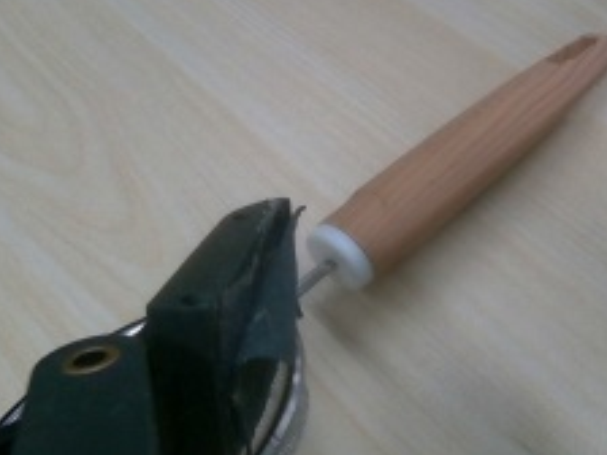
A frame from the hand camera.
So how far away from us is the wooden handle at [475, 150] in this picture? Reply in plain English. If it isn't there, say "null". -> The wooden handle at [475, 150] sits about 6 inches away.
